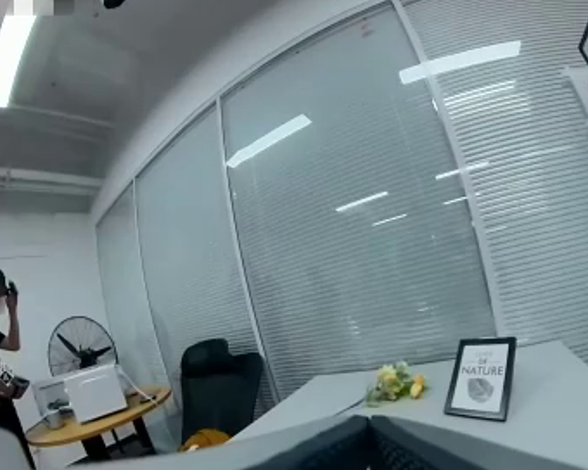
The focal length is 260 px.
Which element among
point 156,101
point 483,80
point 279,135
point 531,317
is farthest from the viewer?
point 156,101

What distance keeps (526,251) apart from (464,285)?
260 millimetres

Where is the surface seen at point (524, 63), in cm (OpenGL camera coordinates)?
(83.4, 75.1, -71.3)

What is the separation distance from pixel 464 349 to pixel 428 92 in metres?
0.98

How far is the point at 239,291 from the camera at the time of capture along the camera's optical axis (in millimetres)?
1403

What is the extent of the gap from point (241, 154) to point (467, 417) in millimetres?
1514

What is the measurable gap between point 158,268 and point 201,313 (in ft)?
1.89

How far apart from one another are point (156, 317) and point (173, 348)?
29.2cm

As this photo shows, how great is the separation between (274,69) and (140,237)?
1566 millimetres

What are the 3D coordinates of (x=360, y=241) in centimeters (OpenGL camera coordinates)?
(26.4, -2.0, -103.5)

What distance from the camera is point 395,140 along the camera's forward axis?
990 millimetres

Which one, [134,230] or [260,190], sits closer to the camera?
[260,190]

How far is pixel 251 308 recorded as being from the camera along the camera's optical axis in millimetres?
1339

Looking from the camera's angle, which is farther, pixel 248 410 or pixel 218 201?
pixel 218 201

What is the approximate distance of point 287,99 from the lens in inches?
52.36

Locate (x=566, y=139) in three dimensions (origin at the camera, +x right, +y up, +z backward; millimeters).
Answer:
(927, 413, -612)

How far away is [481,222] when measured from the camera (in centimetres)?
76.9

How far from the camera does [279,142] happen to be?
1.33 m

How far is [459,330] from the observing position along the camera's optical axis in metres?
0.77

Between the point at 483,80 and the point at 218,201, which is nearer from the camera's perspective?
the point at 483,80

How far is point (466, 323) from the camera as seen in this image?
0.76 metres

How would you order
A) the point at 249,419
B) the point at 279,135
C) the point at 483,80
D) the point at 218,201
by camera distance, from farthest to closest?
the point at 218,201 > the point at 279,135 > the point at 249,419 > the point at 483,80

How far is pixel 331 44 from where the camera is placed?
1230mm
